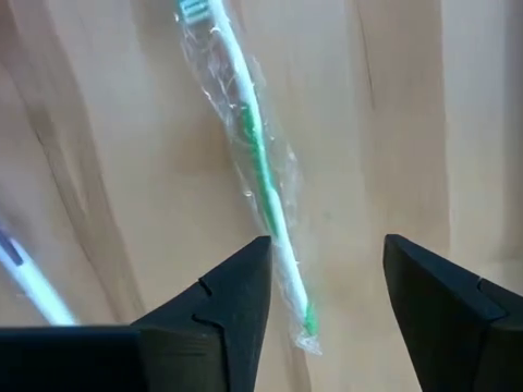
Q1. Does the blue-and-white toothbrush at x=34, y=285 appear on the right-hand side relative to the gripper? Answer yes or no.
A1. No

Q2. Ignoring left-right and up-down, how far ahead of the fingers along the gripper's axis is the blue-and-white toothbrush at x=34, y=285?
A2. 0.036 m

